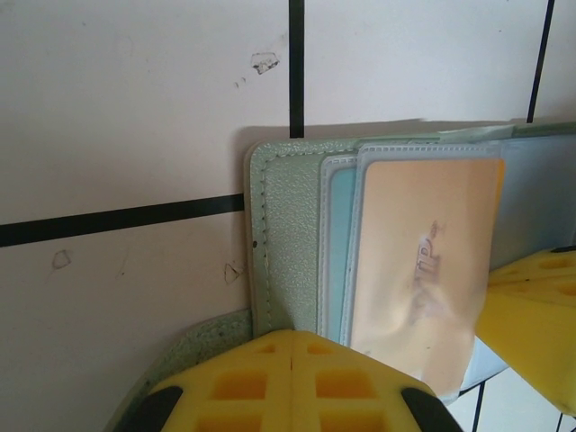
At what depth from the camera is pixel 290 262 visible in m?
0.09

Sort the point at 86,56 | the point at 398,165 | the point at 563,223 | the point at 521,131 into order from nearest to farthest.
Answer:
the point at 86,56
the point at 398,165
the point at 521,131
the point at 563,223

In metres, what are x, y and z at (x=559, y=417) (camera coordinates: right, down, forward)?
(0.176, 0.128, 0.228)

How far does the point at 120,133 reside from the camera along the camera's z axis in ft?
0.22

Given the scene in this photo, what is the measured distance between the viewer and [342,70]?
0.281 feet

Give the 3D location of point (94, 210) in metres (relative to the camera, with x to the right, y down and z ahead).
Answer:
(-0.036, -0.002, 0.067)

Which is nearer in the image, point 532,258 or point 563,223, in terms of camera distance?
point 532,258

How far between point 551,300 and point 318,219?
0.07 metres

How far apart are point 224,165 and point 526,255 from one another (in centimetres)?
12.9

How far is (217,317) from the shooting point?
8.6 cm

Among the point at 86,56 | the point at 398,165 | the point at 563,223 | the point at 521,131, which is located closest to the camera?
the point at 86,56

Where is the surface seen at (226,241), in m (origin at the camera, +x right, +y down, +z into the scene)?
(-0.014, 0.005, 0.082)

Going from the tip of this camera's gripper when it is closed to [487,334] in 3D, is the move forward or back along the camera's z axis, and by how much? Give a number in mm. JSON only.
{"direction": "forward", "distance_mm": 25}

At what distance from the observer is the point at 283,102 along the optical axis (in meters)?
0.08

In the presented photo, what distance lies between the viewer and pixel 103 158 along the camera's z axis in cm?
6.5

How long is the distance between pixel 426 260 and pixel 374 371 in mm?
47

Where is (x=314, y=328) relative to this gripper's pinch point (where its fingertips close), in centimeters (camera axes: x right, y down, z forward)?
(0.6, -0.5, 0.1)

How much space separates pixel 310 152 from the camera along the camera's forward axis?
8.2cm

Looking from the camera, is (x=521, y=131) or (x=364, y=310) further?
(x=521, y=131)

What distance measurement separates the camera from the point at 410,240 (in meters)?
0.10

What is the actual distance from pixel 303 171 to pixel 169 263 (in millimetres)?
36

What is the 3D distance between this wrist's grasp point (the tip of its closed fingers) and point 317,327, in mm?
9

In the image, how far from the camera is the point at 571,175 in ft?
0.48

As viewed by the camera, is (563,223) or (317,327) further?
(563,223)

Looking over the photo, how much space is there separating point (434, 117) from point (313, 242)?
0.178 feet

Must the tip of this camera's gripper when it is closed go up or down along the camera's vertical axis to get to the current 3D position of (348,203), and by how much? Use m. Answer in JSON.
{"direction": "up", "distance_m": 0.038}
